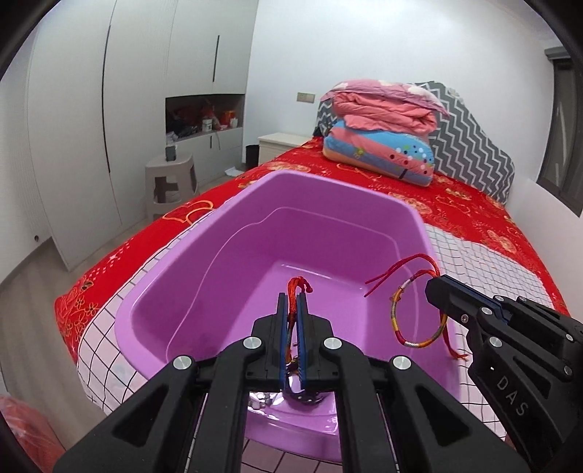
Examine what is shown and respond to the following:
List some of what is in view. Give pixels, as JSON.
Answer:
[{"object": "grey zigzag cushion", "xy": [474, 146]}, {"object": "multicolour braided bracelet", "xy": [419, 317]}]

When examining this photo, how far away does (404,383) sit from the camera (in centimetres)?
5.5

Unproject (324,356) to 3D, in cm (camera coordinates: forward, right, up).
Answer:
(7.6, 1.2, -4.3)

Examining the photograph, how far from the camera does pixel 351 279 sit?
429mm

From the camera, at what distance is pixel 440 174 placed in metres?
1.450

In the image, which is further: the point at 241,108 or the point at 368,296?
the point at 241,108

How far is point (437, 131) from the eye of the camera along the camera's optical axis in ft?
4.313

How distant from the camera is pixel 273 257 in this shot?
43.3 centimetres

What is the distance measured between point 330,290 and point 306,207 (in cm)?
16.1

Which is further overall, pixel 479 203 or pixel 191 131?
pixel 191 131

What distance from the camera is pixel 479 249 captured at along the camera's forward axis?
63.3 cm

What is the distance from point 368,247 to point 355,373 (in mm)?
348

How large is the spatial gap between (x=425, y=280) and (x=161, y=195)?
1.617 metres

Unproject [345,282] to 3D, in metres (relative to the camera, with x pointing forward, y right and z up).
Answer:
(0.431, 0.107, -0.078)

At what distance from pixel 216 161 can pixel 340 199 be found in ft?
6.439

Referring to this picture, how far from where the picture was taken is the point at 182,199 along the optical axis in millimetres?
1264

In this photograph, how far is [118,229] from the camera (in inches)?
48.37

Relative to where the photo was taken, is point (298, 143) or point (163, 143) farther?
point (298, 143)
